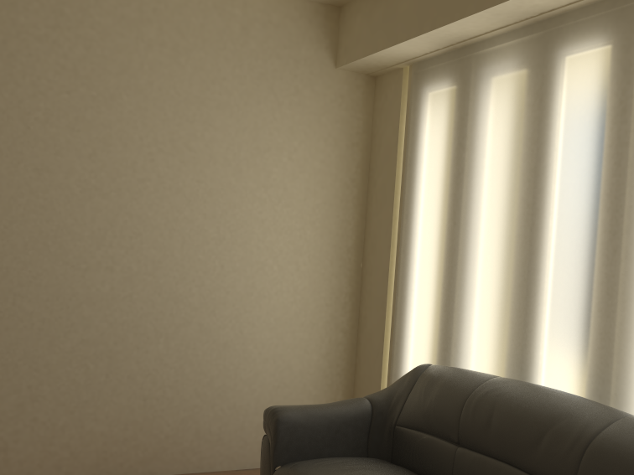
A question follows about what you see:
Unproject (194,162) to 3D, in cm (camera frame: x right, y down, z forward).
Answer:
(-74, -45, 448)

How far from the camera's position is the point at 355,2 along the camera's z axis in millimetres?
4686

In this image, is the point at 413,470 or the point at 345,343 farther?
the point at 345,343

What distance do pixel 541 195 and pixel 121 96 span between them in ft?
7.86

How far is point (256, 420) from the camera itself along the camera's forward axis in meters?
4.69

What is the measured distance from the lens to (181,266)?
14.6 feet

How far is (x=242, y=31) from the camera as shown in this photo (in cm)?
459

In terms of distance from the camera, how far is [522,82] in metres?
3.65

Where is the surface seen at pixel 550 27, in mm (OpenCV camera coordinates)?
(1093, -984, 3494)

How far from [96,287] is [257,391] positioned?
120 cm

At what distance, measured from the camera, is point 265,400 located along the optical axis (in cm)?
472

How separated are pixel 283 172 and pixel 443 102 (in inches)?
43.7

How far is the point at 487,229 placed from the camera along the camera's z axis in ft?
12.5

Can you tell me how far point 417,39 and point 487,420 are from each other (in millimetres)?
2098

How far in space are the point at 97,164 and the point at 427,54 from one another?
200 centimetres

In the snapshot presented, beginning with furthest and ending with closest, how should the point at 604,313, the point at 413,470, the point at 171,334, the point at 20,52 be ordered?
the point at 171,334 > the point at 20,52 > the point at 413,470 > the point at 604,313

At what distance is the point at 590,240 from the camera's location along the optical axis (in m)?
3.18

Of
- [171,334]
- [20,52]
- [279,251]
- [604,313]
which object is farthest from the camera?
[279,251]

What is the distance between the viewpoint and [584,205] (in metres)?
3.23

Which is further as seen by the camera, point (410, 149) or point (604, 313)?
point (410, 149)

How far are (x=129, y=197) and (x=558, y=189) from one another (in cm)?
237

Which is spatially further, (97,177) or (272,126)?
(272,126)

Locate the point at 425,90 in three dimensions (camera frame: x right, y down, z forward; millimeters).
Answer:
(642, -872, 4412)
